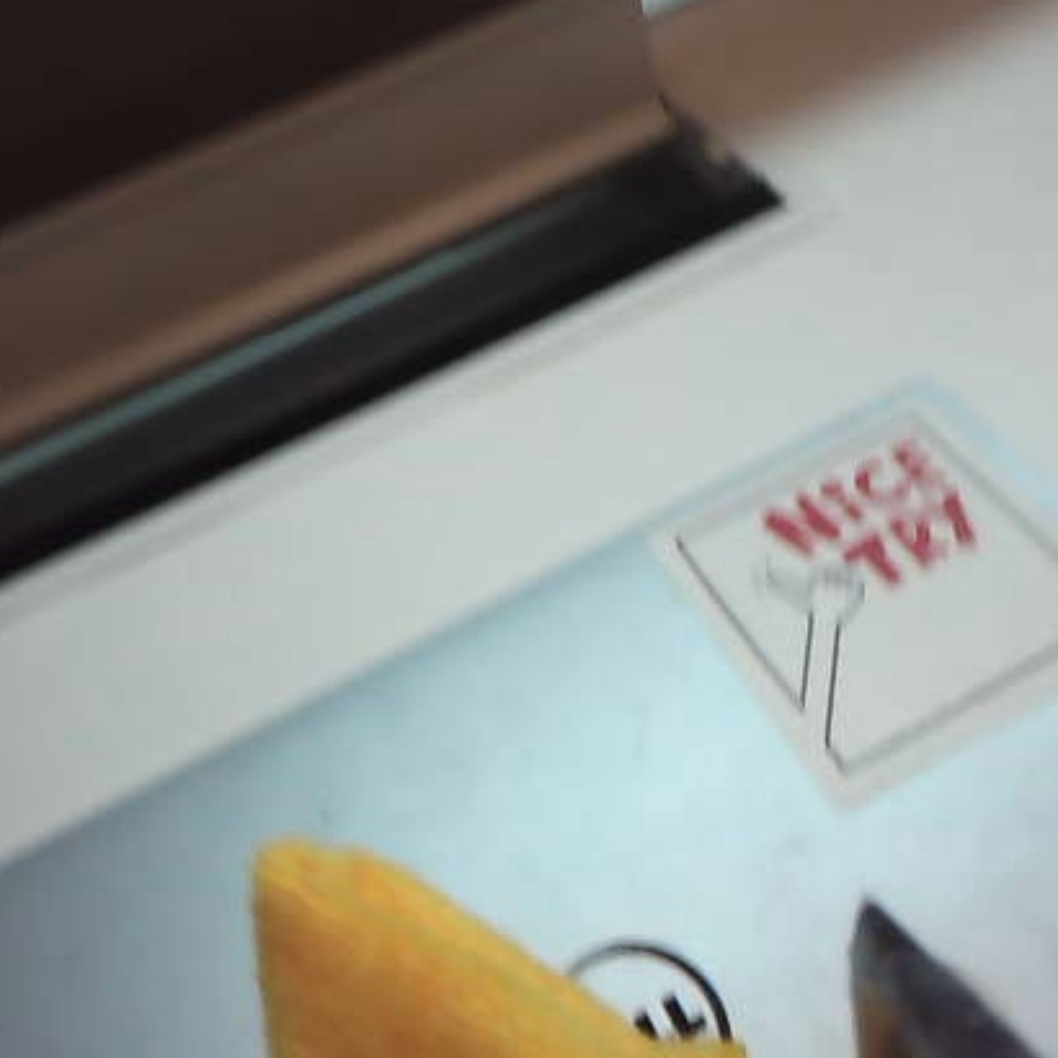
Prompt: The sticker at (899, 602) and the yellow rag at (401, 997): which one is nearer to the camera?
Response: the yellow rag

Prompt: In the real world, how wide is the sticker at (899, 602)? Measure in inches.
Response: roughly 3.4 inches

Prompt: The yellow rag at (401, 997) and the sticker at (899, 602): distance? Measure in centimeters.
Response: roughly 15.9 centimeters

